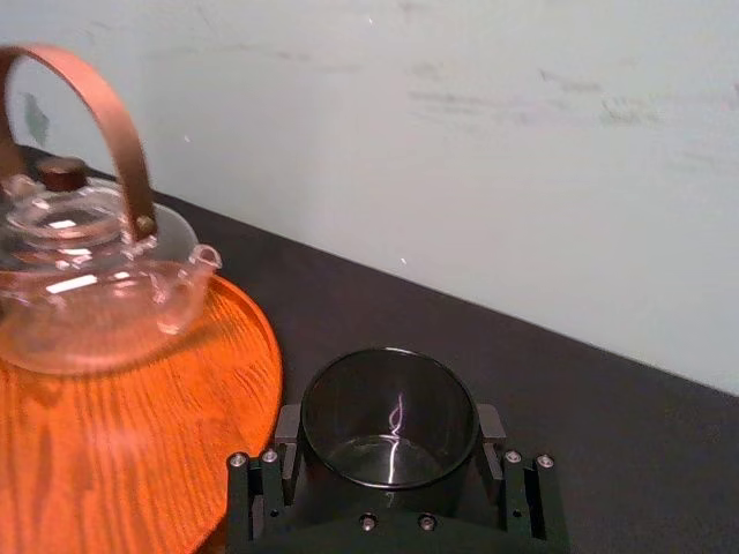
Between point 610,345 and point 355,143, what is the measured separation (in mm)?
275

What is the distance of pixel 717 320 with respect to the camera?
0.316 metres

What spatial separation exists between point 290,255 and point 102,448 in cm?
25.6

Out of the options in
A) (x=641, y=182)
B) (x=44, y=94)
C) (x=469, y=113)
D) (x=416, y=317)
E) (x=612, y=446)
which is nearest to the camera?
(x=612, y=446)

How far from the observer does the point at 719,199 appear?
28.7 cm

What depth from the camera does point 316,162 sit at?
1.439 feet

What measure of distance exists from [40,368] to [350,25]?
1.094ft

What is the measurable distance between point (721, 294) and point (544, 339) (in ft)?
0.398

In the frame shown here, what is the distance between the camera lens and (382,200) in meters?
0.418

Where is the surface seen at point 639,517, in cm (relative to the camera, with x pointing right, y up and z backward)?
(13.9, -12.2, -23.5)

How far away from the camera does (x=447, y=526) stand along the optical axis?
0.119 m

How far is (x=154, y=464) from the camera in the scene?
0.239 m

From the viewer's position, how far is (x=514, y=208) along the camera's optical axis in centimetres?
35.9

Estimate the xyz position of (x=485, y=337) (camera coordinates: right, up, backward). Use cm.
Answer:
(9.1, -4.3, -36.3)

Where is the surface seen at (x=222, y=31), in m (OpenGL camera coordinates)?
(-0.144, 0.243, -0.434)

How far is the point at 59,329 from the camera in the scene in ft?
0.874

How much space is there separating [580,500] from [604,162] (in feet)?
0.717

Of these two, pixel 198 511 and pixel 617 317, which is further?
pixel 617 317

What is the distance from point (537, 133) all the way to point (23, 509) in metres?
0.375

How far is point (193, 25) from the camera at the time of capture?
44.9cm

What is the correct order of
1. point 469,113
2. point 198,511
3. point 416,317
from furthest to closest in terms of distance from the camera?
point 416,317 > point 469,113 > point 198,511

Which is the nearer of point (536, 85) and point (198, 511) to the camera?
point (198, 511)
